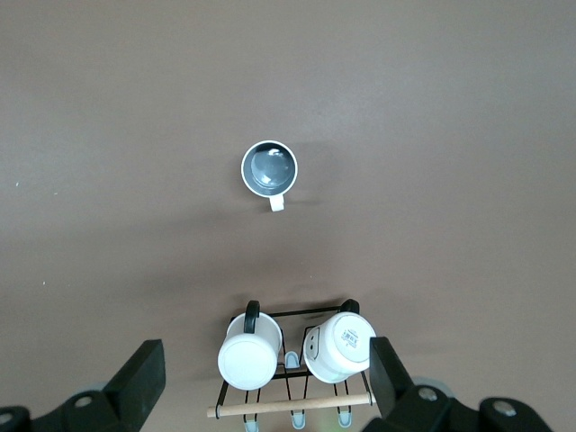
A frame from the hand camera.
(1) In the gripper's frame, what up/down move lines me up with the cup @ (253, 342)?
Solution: 6.1 in down
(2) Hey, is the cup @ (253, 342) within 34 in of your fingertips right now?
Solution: yes
